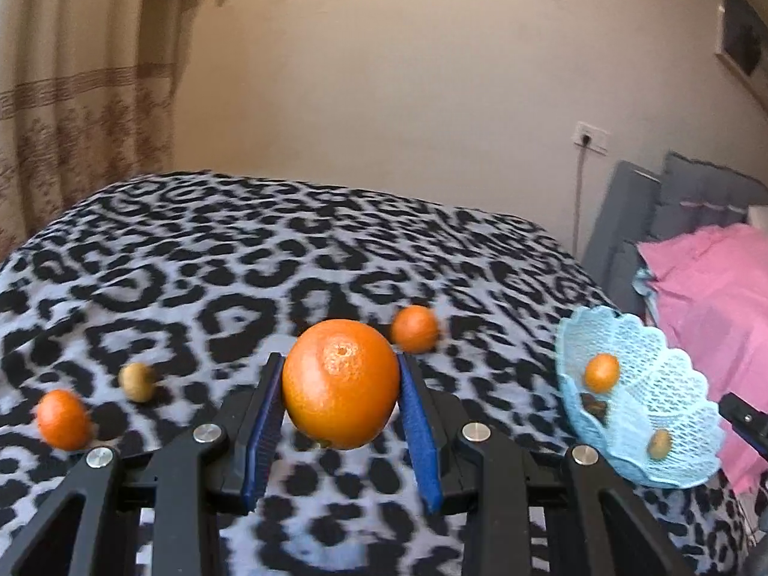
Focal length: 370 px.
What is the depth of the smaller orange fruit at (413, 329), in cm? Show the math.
Real size ≈ 3.9 cm
Opposite edges: (391, 329), (438, 329)
Size in pixels = 438 − 391 = 47 px
Distance = focal length × real size ÷ size in pixels = 370 × 3.9 ÷ 47 = 30.7 cm
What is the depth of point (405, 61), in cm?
105.2
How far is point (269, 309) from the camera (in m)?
0.321
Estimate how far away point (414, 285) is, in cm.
38.3
